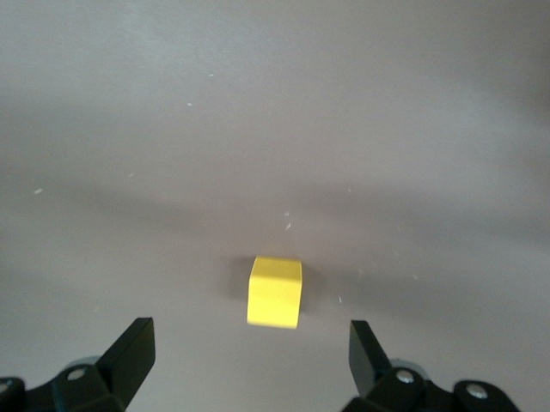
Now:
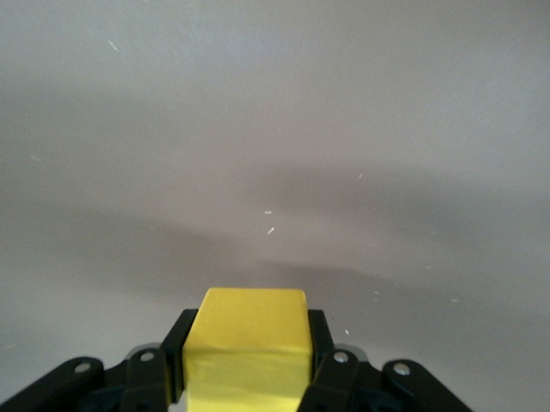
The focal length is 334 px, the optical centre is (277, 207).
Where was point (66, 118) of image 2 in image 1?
[154, 149]
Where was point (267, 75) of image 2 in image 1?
[288, 124]
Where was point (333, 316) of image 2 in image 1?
[329, 287]
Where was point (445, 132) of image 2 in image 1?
[404, 162]
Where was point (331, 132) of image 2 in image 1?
[329, 161]
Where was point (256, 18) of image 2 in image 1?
[282, 89]
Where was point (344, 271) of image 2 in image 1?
[337, 255]
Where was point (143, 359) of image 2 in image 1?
on the gripper
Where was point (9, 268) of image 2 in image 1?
[104, 250]
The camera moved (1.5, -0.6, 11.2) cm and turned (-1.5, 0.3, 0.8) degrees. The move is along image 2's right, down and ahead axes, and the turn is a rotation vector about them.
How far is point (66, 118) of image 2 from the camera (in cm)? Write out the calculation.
Match in image 1: (154, 149)
Lens distortion: small
Without the rotation = (154, 149) rotated by (1.5, -0.3, -0.8) degrees = (151, 142)
Disparity in x = 151 - 66 = 85 px
Pixels from centre = 151 - 277 = -126 px
Depth = (focal length * move right - pixels from centre * move ahead) / disparity = (334 * 1.5 - (-126) * 11.2) / 85 = (501 - (-1411.2)) / 85 = 1912.2 / 85 = 22.5 cm
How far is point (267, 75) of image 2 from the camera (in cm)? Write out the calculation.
Match in image 1: (288, 124)
Lens distortion: small
Without the rotation = (288, 124) rotated by (1.5, -0.3, -0.8) degrees = (285, 115)
Disparity in y = 115 - 75 = 40 px
Pixels from centre = 115 - 207 = -92 px
Depth = (focal length * move down - pixels from centre * move ahead) / disparity = (334 * (-0.6) - (-92) * 11.2) / 40 = (-200.4 - (-1030.4)) / 40 = 830 / 40 = 20.8 cm
